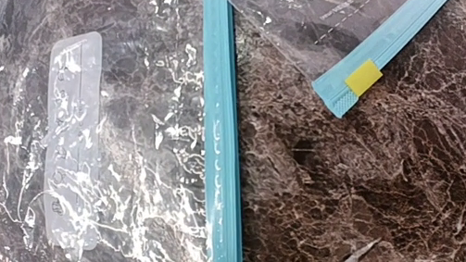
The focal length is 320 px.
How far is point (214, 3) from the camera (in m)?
0.137
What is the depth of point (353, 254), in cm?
11.6
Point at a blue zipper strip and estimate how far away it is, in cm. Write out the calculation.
Position in the image: (222, 169)
Endpoints: (205, 148), (238, 146)
Apparent size = √((238 − 205)² + (148 − 146)²) = 33 px
True size ≈ 1.4 cm
Distance = focal length × true size ÷ apparent size = 320 × 1.4 ÷ 33 = 13.6 cm
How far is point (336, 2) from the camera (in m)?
0.125
